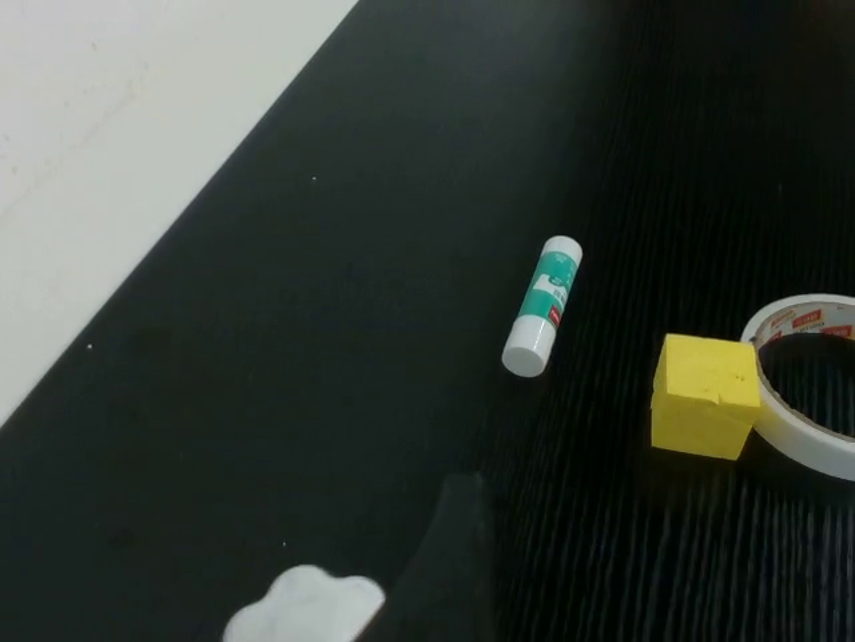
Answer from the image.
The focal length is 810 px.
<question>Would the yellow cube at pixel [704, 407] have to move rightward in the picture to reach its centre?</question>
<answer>no</answer>
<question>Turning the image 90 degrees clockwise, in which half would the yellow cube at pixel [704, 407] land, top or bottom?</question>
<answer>bottom</answer>
